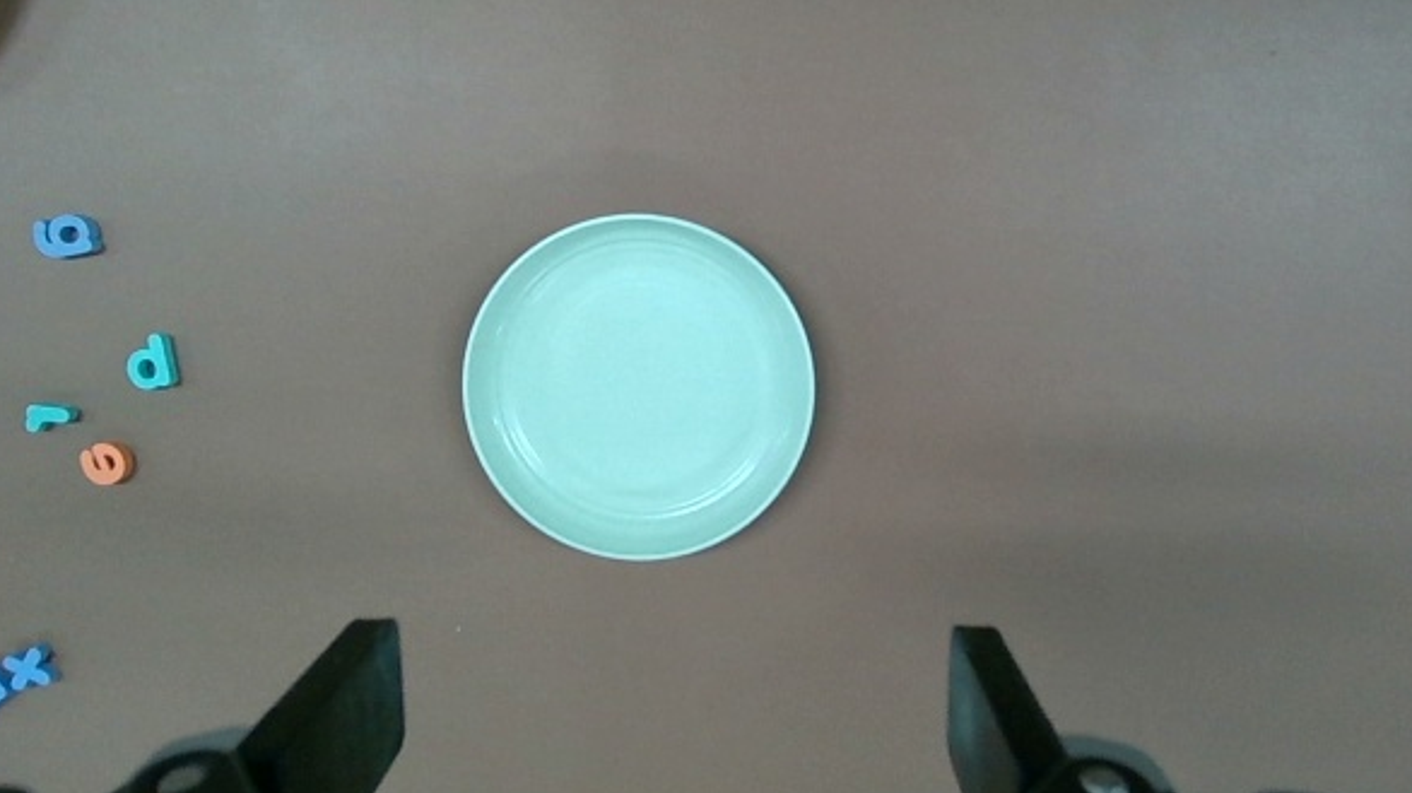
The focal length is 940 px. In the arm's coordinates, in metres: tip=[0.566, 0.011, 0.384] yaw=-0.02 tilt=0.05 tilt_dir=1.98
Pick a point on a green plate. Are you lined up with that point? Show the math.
Green plate: at (639, 369)
Where the gripper would land: (735, 363)
Gap right in the image ≈ -0.056 m
Gap up in the image ≈ -0.004 m
Image right, in the arm's axes = (cos(yaw), sin(yaw)) = (cos(-0.02), sin(-0.02)) = (1.000, -0.020)
Image up, in the arm's axes = (-sin(yaw), cos(yaw)) = (0.020, 1.000)
Move = gap right × image right + gap up × image up = -0.056 × (1.000, -0.020) + (-0.004) × (0.020, 1.000) = (-0.056, -0.003) m
Goal = tip + move = (0.566, 0.011) + (-0.056, -0.003) = (0.510, 0.008) m
Length of the move = √((-0.056)² + (-0.003)²) = 0.056 m
Lined up (within 0.02 m)? 0.056 ≥ 0.02, so no
